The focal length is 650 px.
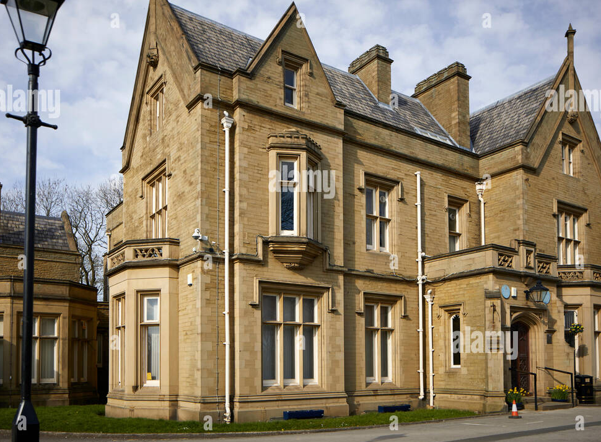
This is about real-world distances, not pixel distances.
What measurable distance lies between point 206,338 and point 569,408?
12.0m

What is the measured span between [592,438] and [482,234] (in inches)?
535

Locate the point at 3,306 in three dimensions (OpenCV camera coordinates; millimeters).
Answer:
(-11425, 3273, 24888)

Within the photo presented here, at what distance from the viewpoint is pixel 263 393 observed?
690 inches

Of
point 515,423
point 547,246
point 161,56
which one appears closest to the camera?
point 515,423

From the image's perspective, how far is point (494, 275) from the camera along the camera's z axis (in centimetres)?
2035

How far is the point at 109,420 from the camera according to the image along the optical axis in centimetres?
1727

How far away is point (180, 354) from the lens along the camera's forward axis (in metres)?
18.0

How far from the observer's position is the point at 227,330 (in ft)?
56.0

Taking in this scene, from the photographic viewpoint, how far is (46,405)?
24.3 m

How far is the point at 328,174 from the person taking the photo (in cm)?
2013

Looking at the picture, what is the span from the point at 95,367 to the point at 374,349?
1299 centimetres

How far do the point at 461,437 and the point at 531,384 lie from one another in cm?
1000

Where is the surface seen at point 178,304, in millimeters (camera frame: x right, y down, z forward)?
(-3441, 2371, 18280)

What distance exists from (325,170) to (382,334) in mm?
6084

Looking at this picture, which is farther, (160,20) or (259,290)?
(160,20)

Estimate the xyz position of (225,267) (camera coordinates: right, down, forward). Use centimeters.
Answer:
(-203, 124, 1745)

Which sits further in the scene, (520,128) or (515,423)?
(520,128)

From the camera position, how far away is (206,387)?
16.7 m

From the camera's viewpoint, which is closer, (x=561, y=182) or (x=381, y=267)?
(x=381, y=267)

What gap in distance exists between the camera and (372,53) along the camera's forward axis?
27138 mm

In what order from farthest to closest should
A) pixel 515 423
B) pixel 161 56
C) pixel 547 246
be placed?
pixel 547 246 > pixel 161 56 > pixel 515 423

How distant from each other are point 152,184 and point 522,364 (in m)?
13.9
